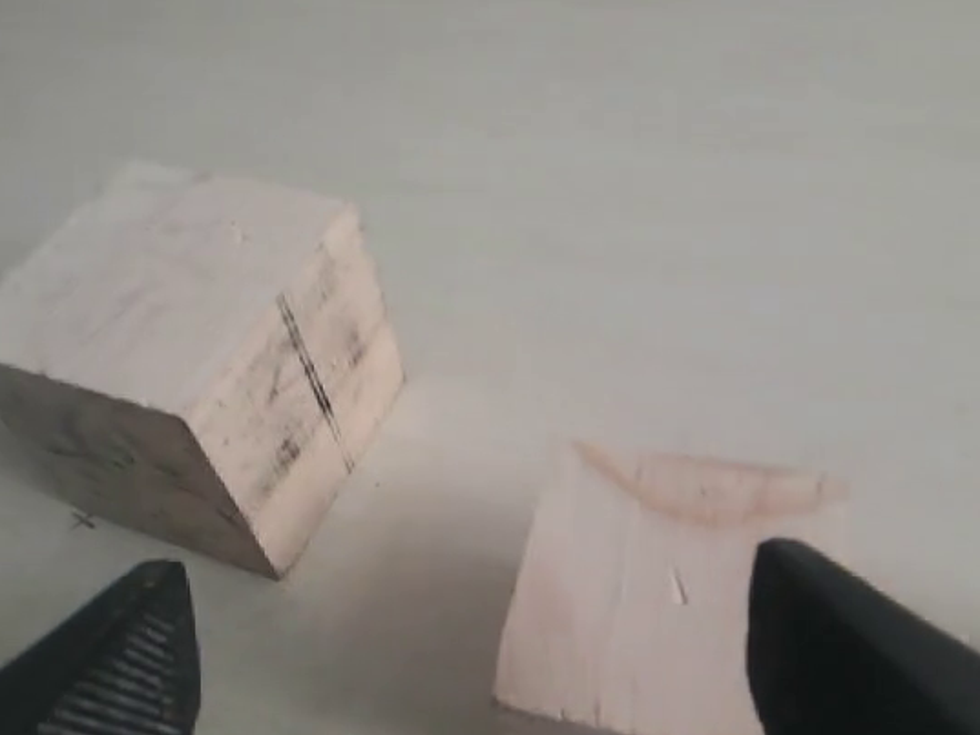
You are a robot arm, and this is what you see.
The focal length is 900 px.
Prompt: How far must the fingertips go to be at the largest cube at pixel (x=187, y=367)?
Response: approx 0.11 m

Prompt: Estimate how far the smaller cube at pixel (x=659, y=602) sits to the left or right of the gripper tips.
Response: Just about 0.04 m to the right.

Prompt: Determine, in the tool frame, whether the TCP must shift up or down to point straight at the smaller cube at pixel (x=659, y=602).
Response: To aim directly at the smaller cube at pixel (x=659, y=602), the end effector must shift, in its own frame, down.

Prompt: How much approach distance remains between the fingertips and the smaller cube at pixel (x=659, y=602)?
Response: The smaller cube at pixel (x=659, y=602) is 0.04 m ahead.

